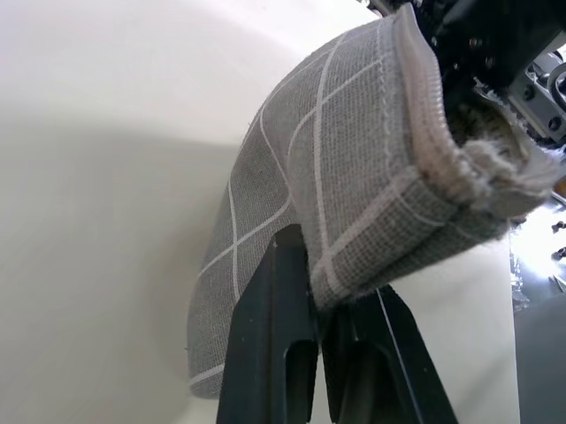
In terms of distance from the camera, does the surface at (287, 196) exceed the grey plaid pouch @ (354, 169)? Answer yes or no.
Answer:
Yes.
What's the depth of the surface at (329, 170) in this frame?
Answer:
~70 mm.
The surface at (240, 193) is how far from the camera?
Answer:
~132 mm.
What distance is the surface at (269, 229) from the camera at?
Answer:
~108 mm.
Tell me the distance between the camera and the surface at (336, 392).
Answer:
~64 mm.
